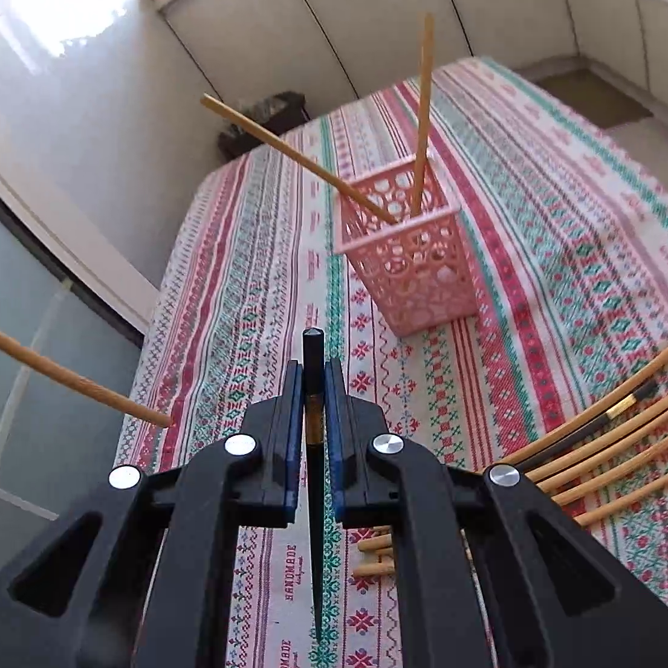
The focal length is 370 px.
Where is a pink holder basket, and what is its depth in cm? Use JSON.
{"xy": [416, 268], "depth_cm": 22.1}
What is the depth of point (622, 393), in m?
0.157
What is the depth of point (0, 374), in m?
0.256
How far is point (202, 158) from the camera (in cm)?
91.2
